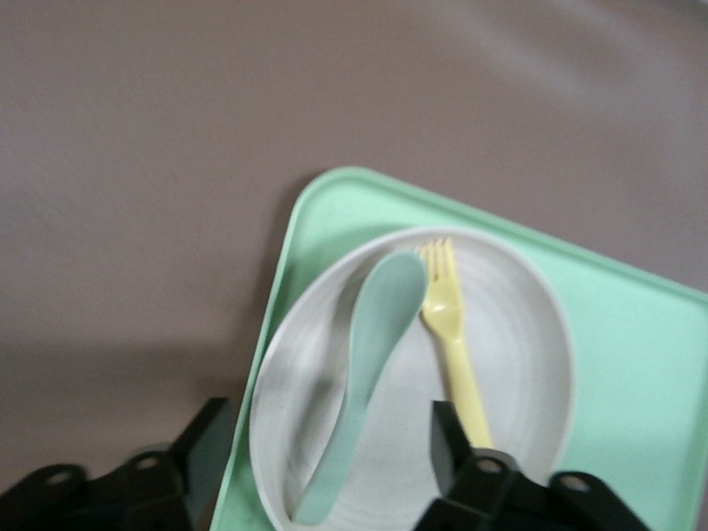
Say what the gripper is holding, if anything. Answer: The gripper isn't holding anything.
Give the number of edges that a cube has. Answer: 12 edges
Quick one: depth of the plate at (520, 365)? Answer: 0.27 metres
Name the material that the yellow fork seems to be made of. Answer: Plastic
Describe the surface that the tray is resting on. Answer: A plain, brownish-grey surface
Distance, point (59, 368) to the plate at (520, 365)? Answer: 0.25 metres
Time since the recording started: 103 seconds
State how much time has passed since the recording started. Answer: 103 seconds
